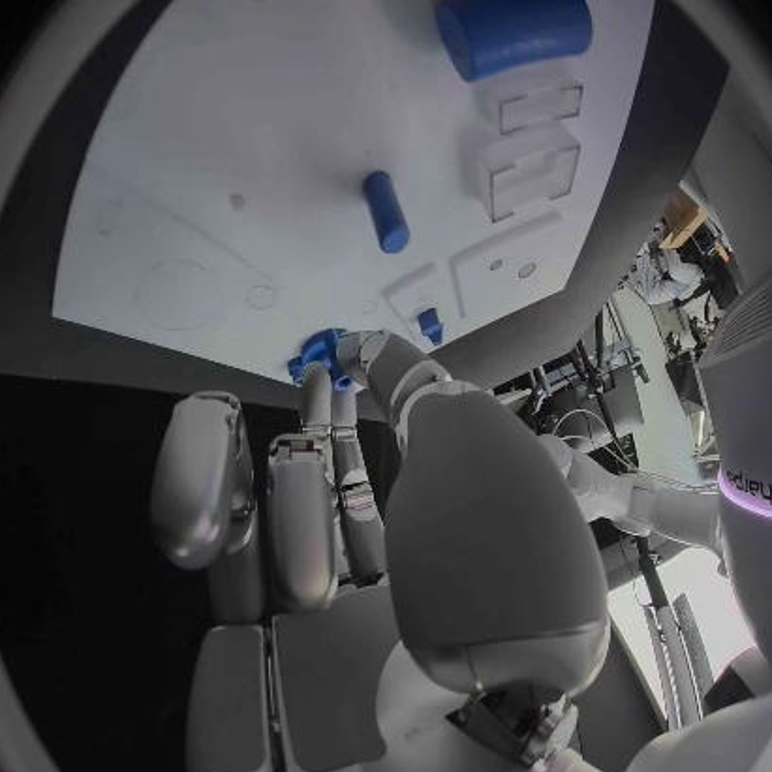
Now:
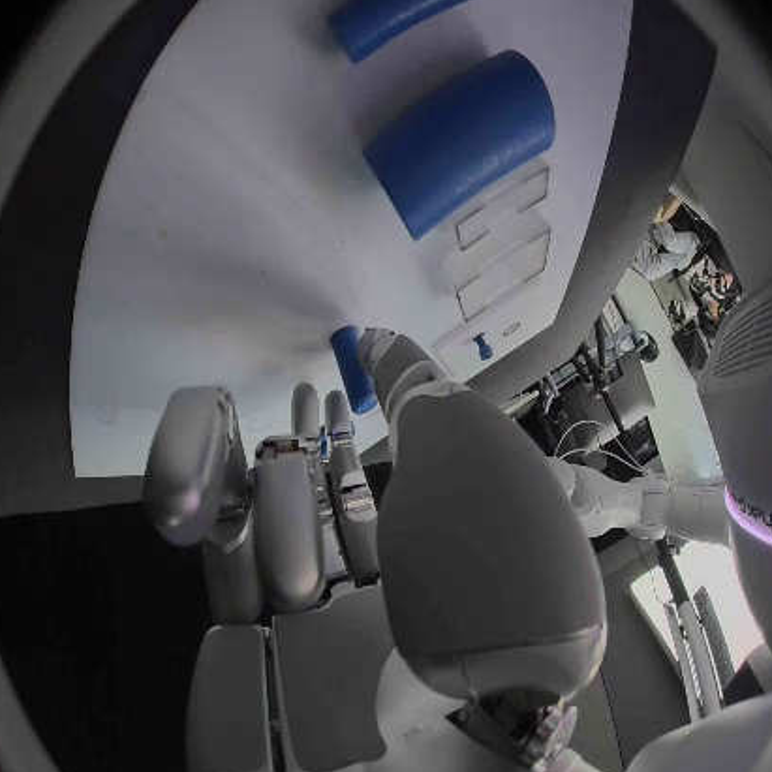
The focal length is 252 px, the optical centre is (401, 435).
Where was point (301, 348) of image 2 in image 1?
[329, 193]
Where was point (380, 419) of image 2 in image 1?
hidden
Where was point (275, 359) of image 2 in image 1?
[300, 196]
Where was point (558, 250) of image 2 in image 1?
[580, 194]
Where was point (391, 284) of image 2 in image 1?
[429, 156]
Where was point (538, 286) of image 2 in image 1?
[557, 228]
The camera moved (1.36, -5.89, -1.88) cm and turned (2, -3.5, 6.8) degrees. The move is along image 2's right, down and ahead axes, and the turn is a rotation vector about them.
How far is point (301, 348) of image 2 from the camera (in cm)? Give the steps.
Match in image 1: (329, 193)
Lens distortion: too large to triangulate
Depth ≈ 14.0 cm
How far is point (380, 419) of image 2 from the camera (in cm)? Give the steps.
Match in image 1: hidden, so can't triangulate
Depth ≈ 32.3 cm
